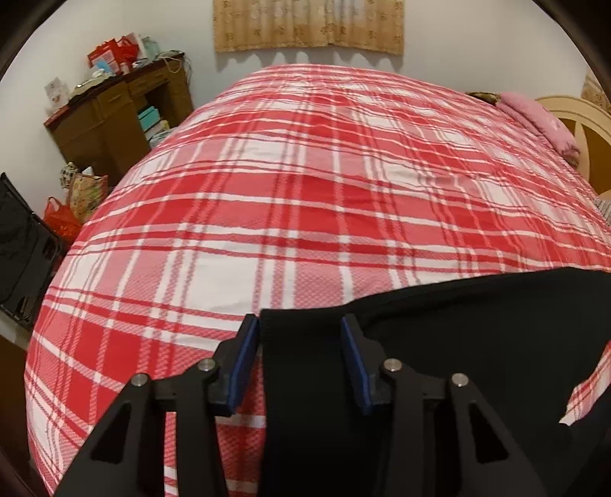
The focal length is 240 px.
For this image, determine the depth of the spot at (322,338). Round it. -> roughly 12 cm
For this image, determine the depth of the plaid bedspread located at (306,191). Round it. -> roughly 20 cm
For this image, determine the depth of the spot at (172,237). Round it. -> roughly 16 cm
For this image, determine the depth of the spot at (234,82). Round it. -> roughly 153 cm
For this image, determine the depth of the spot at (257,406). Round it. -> roughly 10 cm
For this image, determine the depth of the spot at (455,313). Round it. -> roughly 13 cm
